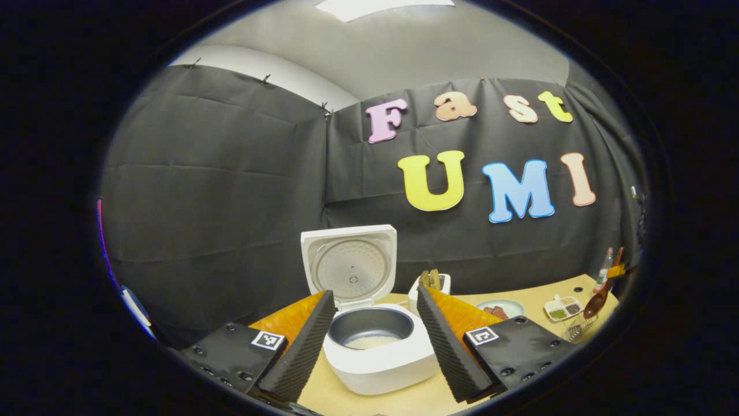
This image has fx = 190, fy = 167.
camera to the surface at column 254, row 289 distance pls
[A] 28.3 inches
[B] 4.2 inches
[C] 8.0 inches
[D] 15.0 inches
[A] 28.3 inches
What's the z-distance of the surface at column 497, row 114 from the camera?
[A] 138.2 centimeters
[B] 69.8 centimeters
[B] 69.8 centimeters
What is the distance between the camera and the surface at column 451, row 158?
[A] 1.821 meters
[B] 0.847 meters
[B] 0.847 meters
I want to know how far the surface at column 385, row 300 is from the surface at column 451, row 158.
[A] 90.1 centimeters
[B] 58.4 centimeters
[A] 90.1 centimeters
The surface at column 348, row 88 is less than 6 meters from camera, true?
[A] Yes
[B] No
[A] Yes
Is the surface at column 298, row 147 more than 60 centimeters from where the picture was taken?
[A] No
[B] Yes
[B] Yes
